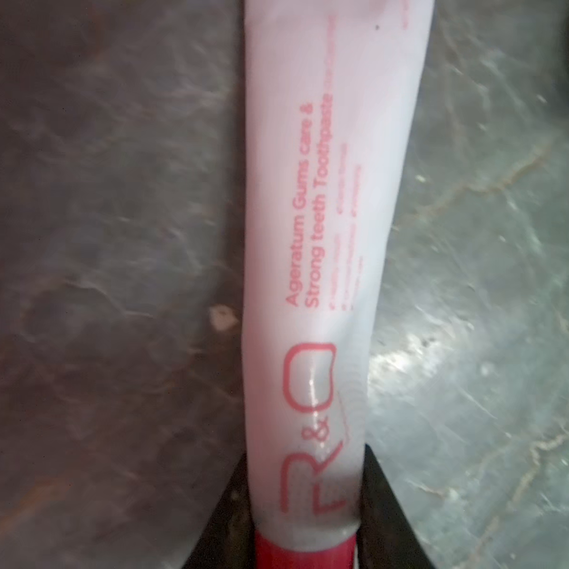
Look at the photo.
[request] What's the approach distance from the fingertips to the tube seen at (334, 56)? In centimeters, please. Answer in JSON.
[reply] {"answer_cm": 3.5}
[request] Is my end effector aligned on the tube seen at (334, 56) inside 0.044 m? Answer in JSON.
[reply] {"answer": false}
